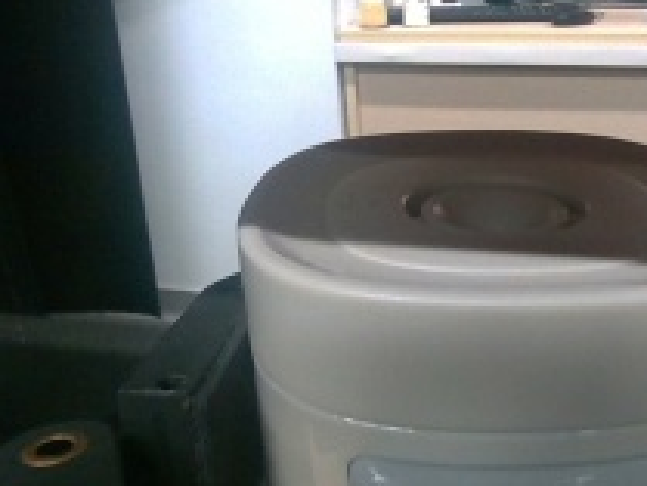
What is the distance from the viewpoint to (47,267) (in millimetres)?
1664

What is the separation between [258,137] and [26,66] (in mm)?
473

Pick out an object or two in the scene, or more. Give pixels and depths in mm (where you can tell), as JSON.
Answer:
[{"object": "pale lidded canister", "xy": [509, 363], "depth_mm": 59}, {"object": "lid", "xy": [503, 208]}]

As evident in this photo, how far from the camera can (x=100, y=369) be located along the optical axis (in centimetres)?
29.1

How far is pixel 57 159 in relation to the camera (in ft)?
5.01

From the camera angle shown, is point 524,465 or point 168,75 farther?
point 168,75

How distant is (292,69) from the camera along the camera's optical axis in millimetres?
1471

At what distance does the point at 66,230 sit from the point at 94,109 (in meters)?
0.30

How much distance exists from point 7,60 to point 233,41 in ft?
1.44

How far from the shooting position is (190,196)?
171.4 cm

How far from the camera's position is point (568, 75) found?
4.260 ft

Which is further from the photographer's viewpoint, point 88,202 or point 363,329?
point 88,202

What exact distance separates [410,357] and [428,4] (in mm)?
1547

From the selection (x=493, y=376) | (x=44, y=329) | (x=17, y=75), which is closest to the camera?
(x=493, y=376)

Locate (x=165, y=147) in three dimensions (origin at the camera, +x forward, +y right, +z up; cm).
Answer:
(166.4, -36.3, 22.4)

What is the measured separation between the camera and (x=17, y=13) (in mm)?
1393

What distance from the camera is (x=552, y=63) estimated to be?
1.29 metres

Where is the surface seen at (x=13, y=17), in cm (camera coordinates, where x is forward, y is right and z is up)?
(139.9, -58.4, 43.1)
